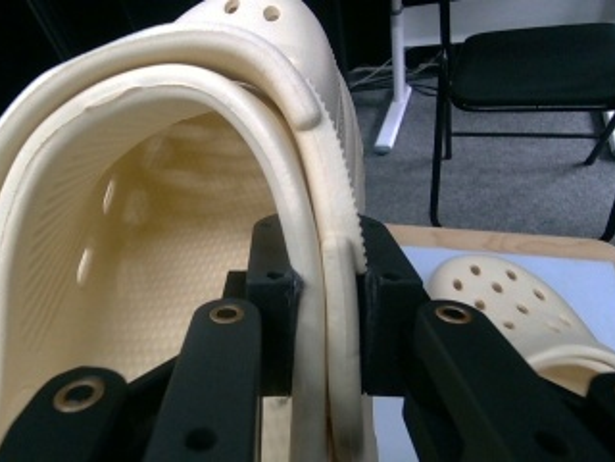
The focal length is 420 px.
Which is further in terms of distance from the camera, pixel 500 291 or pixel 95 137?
pixel 500 291

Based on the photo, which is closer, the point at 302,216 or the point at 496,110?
the point at 302,216

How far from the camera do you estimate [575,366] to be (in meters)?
0.225

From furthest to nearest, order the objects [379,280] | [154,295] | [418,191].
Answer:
[418,191], [154,295], [379,280]

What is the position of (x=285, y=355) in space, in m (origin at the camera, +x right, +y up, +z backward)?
(-0.004, -0.023, -0.078)

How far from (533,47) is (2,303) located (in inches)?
50.04

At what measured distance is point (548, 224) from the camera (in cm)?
123.1

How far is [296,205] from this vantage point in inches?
3.30

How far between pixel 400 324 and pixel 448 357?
0.016 meters

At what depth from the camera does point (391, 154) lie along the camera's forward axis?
1597mm

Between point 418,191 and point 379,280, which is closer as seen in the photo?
point 379,280

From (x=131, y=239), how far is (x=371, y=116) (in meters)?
1.757

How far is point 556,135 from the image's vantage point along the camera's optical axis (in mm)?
1286

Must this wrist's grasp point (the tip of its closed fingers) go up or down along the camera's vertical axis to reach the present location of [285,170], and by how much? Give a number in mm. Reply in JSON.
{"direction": "up", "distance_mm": 21}

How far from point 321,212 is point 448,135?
134.6 cm

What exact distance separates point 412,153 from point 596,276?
125.7 centimetres

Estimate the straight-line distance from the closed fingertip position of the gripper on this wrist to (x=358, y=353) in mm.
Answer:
36

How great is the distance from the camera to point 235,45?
8.8cm

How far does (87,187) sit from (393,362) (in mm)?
99

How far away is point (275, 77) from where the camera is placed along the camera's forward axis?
87 mm

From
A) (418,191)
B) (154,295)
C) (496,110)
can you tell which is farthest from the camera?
(418,191)

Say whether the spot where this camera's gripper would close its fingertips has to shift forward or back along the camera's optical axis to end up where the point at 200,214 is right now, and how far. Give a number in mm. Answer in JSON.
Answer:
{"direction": "forward", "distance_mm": 50}

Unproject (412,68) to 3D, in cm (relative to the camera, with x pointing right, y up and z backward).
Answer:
(47.1, 73.7, -193.5)

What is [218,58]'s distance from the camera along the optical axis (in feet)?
0.297

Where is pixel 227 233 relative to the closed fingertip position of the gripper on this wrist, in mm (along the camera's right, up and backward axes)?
(-31, 7, -50)

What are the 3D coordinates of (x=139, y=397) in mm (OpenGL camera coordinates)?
(-26, -26, -63)

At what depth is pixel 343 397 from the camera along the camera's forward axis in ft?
0.265
